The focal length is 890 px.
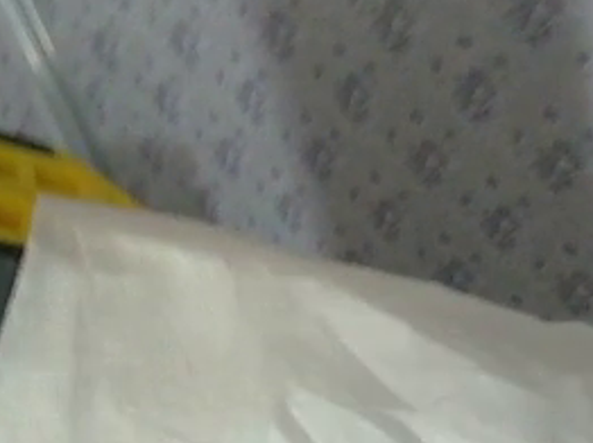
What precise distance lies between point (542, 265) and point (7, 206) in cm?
67.7

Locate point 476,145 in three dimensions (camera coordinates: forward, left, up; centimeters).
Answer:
(76.4, -14.9, 6.2)

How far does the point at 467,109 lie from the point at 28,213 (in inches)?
23.62

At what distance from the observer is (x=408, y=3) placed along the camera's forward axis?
0.719m

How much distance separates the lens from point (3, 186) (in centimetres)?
19.1

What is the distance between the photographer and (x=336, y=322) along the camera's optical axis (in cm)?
19.3

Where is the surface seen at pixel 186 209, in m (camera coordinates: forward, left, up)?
(1.029, 0.129, 0.014)

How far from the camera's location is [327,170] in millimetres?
874

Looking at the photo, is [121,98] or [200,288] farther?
[121,98]

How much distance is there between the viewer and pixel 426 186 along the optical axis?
0.819 m

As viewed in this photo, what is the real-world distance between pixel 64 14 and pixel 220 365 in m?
0.829

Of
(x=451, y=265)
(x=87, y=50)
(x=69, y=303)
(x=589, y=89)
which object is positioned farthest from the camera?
(x=87, y=50)

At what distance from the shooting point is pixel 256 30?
2.679ft

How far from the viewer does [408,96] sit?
2.530 feet

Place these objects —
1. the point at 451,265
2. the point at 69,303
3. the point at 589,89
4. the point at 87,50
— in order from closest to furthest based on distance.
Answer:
the point at 69,303, the point at 589,89, the point at 451,265, the point at 87,50

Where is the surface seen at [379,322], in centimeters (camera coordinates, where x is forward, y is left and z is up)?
(19.4, -1.8, -2.2)

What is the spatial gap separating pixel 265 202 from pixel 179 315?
766 mm

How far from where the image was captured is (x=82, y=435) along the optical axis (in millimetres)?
174

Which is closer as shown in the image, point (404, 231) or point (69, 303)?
point (69, 303)

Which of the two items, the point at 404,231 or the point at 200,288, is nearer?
the point at 200,288

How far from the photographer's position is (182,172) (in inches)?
39.17

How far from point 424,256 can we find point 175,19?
1.086 feet

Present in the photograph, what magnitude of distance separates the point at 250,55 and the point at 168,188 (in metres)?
0.245
